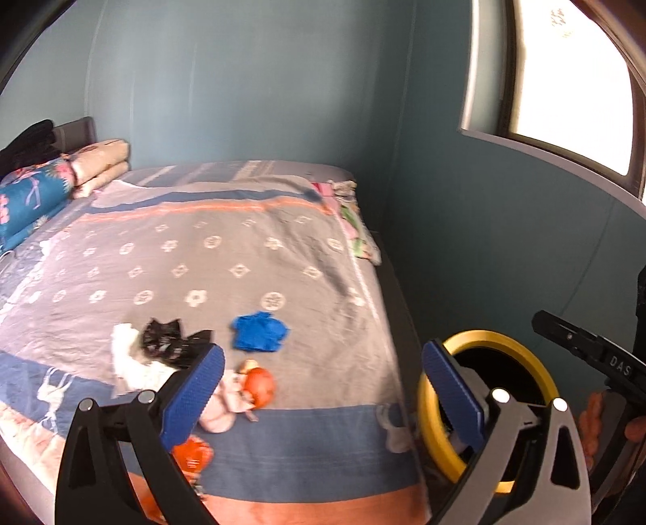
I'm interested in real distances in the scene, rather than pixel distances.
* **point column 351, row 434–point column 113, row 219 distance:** 97.7 centimeters
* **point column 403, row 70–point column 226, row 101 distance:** 120.1 centimeters
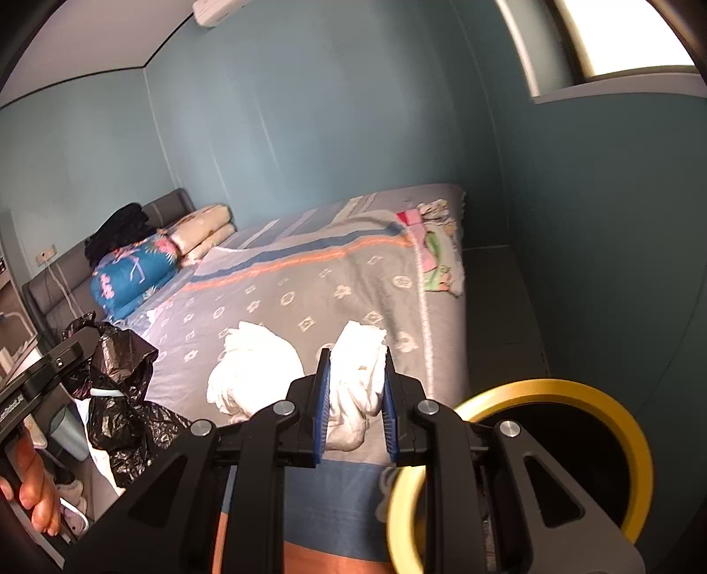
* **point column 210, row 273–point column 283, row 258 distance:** 43.0 centimeters
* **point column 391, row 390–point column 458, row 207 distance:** 132.4 centimeters
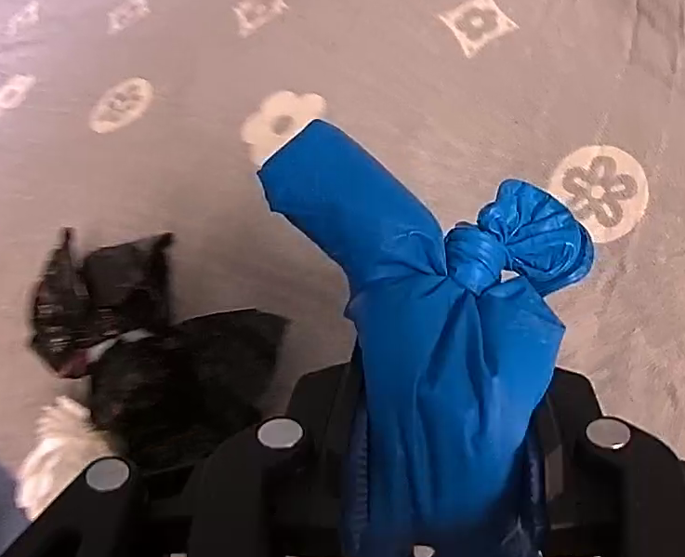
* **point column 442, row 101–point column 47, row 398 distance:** 24.4 centimeters
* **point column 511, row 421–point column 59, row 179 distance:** 32.7 centimeters
